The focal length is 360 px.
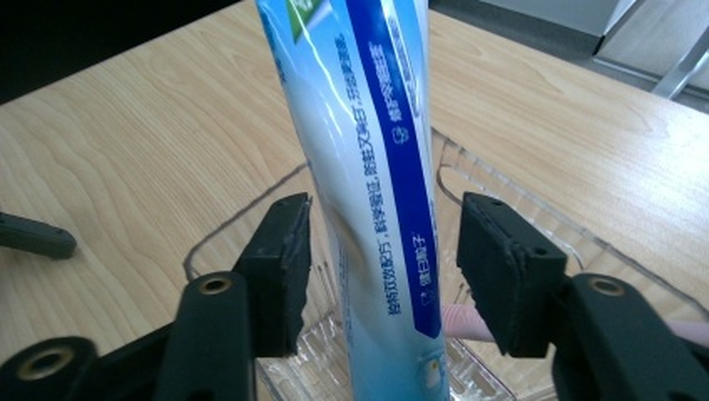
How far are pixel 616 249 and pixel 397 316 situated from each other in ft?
0.59

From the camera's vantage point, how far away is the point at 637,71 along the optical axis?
1265mm

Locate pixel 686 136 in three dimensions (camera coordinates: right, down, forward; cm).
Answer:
(24.9, -4.8, 27.0)

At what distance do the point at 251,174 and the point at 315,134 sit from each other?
17.9 centimetres

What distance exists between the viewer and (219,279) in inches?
2.71

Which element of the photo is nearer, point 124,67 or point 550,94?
point 550,94

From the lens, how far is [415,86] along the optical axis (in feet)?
0.33

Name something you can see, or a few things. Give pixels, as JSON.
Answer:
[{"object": "clear plastic container", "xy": [524, 204]}]

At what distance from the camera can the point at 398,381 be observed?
0.366ft

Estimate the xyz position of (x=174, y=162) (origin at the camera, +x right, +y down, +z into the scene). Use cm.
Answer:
(-14.2, -2.9, 28.6)

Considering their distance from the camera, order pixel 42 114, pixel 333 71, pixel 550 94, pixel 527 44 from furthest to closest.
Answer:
pixel 527 44 > pixel 42 114 > pixel 550 94 > pixel 333 71

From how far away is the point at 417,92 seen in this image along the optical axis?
0.333 feet

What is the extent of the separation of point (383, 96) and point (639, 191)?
233 millimetres

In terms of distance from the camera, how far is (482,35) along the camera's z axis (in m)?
0.37

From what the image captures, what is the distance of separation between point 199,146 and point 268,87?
0.09m

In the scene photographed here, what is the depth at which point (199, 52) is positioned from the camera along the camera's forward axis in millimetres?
384

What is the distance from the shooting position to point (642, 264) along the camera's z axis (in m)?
0.21

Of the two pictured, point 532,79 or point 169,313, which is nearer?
point 169,313
